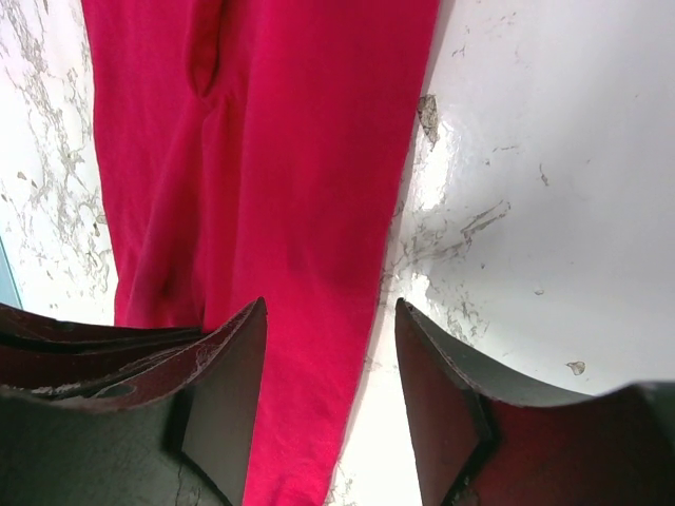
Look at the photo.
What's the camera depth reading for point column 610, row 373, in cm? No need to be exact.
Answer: 13
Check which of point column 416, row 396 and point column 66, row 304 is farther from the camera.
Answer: point column 66, row 304
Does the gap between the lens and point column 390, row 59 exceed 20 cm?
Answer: nope
